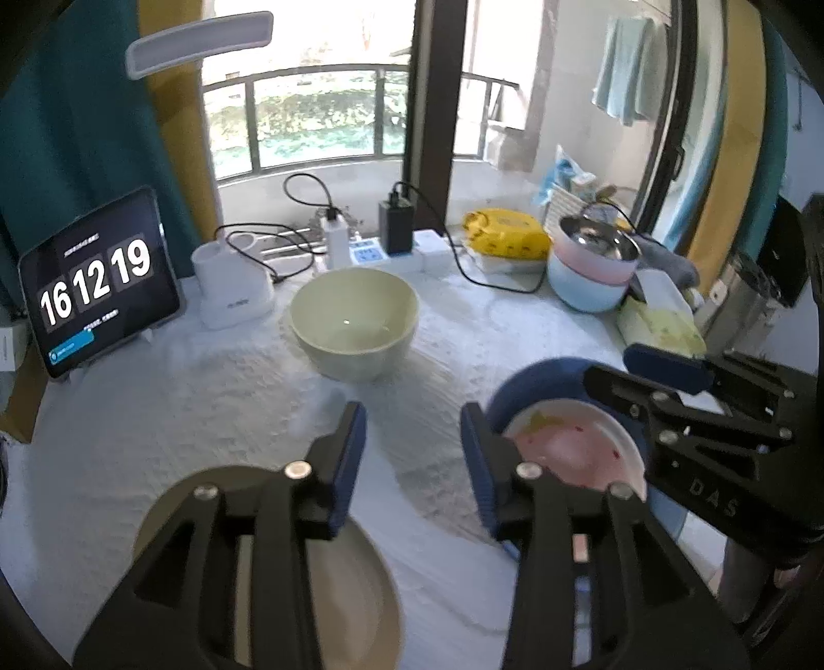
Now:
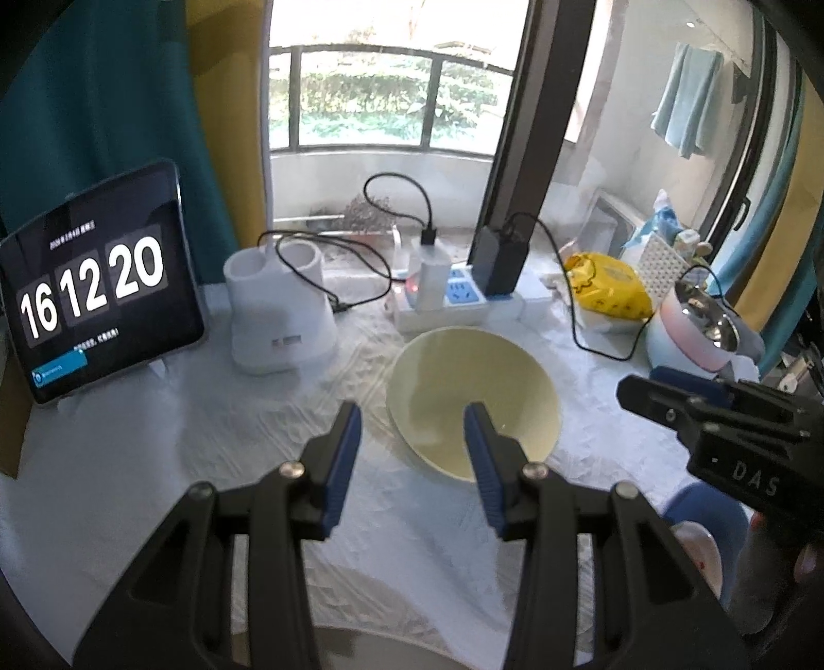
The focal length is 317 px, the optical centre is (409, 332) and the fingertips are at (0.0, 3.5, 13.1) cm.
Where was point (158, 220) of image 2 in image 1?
[144, 228]
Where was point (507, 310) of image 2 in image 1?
[408, 263]
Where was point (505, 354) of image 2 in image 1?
[385, 283]
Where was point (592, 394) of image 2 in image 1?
[489, 319]
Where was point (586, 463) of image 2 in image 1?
[478, 369]
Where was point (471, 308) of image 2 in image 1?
[374, 264]
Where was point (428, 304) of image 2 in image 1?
[337, 264]
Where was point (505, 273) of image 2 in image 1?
[400, 234]
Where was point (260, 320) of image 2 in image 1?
[218, 291]
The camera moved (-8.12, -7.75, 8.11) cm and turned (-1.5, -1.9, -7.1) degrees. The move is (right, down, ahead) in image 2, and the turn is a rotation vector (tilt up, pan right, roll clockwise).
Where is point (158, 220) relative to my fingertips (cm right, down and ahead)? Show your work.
In image 1: (144, 228)
Lens distortion: too large to triangulate
Depth by eye ≈ 19.9 cm
Right of the camera ≈ -22.1 cm
Down from the camera ≈ -9.9 cm
From the fingertips = (right, down, depth) − fingertips = (-22.1, -9.9, 19.9) − (0.0, 3.5, 13.1) = (-22.1, -13.4, 6.8) cm
Between the fingers? no
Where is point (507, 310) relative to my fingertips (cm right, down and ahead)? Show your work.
In image 1: (408, 263)
Lens distortion: small
Without the rotation = (408, 263) rotated by (1.5, 1.9, 7.1) degrees = (428, 255)
Shift in x = 428 − 507 = -79 px
Pixels from centre = 428 − 409 = 19 px
Depth = (focal length × move right − pixels from centre × move ahead) / shift = (317 × (-8.12) − 19 × 8.11) / (-79) = (-2574.04 − 154.09) / (-79) = -2728.13 / (-79) = 34.5 cm
Right of the camera ≈ 11.0 cm
Down from the camera ≈ -2.6 cm
From the fingertips = (right, down, depth) − fingertips = (11.0, -2.6, 34.5) − (0.0, 3.5, 13.1) = (11.0, -6.1, 21.4) cm
Between the fingers? no
